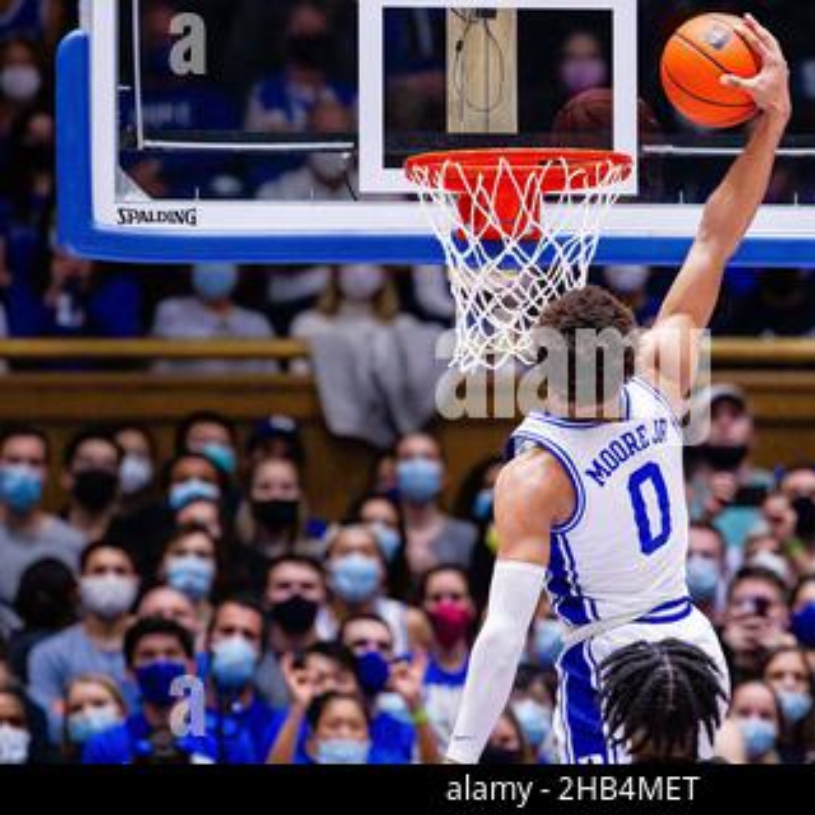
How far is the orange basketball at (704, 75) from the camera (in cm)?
1046.9
